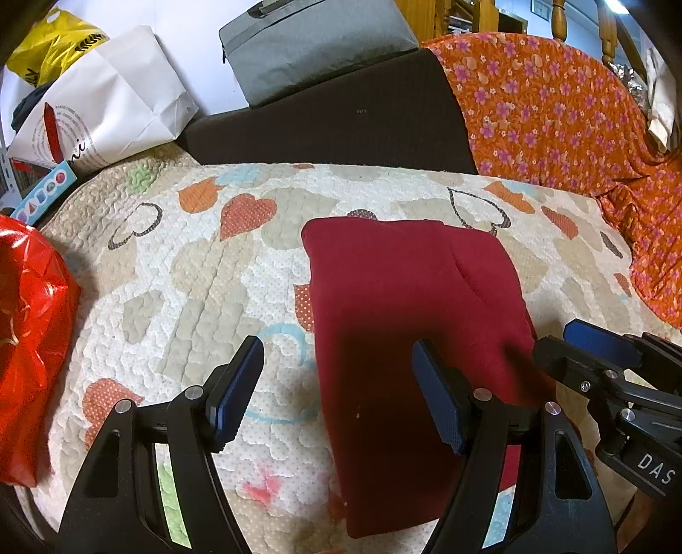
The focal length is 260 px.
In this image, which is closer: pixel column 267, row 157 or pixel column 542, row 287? Of pixel column 267, row 157 and pixel column 542, row 287, the one in front from the camera's view is pixel column 542, row 287.
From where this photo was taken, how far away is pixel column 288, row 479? The distance from the camera to pixel column 288, row 479 is 13.6 centimeters.
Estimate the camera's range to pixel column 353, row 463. From the lens, pixel column 353, row 463 is about 9.6 centimeters away.
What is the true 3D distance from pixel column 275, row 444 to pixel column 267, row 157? The distance from pixel column 275, row 444 to pixel column 267, row 157 is 48.1 centimeters.
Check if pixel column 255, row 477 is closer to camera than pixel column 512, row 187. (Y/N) Y.
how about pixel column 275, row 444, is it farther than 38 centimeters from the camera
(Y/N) N.
